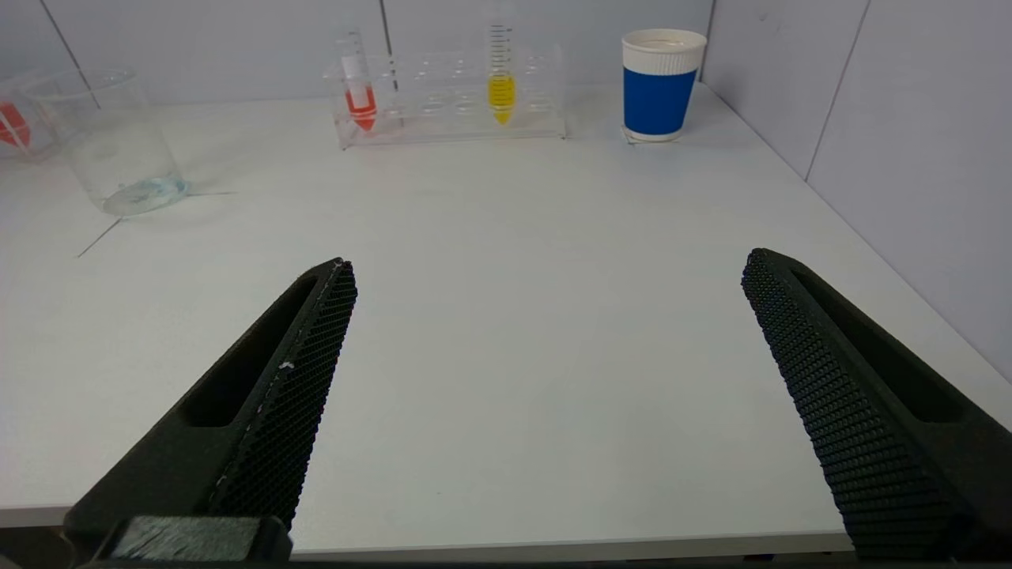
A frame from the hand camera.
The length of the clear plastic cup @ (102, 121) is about 133mm.
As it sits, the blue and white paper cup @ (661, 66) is 91mm tall.
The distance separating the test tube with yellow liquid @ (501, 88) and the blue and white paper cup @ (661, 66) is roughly 153mm.
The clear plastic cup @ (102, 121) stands 105mm high.
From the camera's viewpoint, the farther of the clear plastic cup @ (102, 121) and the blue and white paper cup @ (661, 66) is the blue and white paper cup.
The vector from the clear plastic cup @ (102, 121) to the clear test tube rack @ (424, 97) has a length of 284mm.
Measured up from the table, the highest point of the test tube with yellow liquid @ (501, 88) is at 108mm.
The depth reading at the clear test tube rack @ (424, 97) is 552mm.
